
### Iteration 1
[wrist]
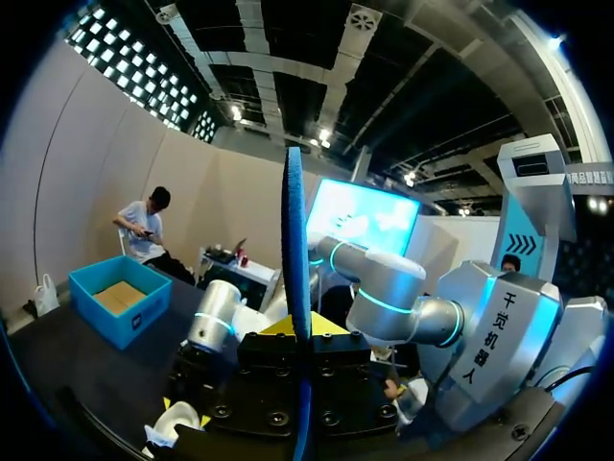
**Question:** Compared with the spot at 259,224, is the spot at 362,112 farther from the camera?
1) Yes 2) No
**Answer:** 1

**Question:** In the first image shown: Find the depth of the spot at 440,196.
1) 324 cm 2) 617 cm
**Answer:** 2

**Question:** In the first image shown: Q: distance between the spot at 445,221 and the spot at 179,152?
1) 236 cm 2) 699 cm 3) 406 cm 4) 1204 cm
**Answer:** 3


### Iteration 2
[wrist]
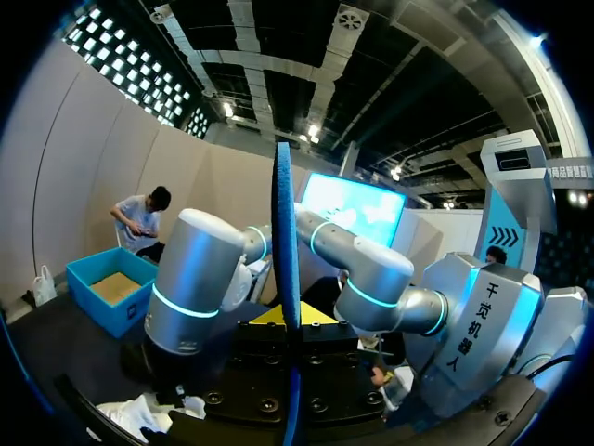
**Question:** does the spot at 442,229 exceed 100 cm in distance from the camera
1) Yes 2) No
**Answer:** 1

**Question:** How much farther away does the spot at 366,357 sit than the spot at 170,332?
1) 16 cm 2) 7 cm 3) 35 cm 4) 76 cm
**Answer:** 4

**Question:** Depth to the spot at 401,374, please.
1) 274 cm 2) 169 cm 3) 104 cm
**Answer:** 3


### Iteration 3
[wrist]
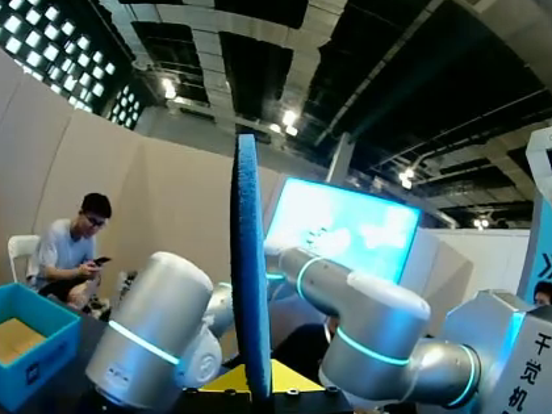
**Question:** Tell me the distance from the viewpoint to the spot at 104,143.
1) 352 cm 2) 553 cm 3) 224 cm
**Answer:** 3

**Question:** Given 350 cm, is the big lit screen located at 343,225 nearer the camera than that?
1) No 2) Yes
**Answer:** 2

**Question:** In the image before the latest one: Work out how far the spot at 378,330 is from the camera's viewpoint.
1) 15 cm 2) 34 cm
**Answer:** 2

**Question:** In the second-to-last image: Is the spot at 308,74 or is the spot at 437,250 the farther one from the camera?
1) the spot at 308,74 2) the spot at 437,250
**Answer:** 1

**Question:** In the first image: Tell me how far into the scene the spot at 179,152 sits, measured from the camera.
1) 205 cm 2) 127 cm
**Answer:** 1

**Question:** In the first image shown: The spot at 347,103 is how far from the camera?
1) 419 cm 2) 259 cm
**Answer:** 1

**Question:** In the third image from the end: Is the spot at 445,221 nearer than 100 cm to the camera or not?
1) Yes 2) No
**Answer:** 2

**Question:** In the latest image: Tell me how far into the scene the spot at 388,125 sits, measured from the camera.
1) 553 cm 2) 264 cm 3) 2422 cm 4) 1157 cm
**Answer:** 1

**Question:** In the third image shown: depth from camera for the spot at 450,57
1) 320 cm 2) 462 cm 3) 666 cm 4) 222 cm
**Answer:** 1

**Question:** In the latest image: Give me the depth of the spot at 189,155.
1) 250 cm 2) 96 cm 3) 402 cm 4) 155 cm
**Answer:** 1

